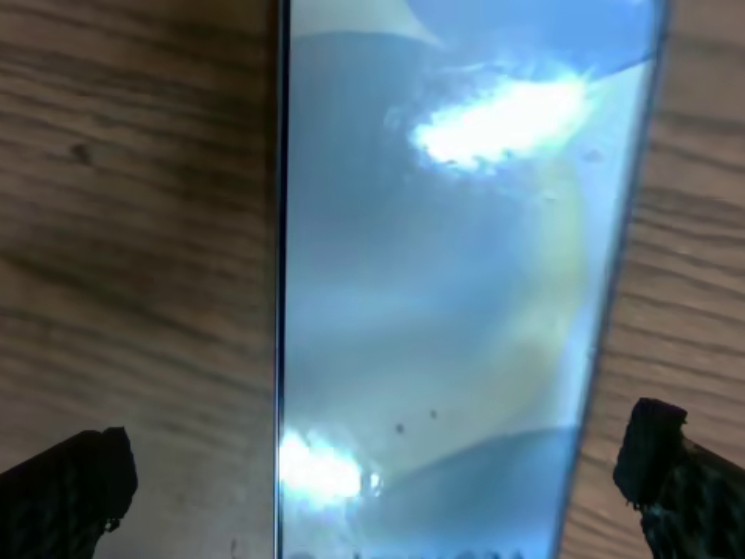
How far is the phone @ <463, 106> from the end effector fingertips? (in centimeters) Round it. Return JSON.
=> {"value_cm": 8}
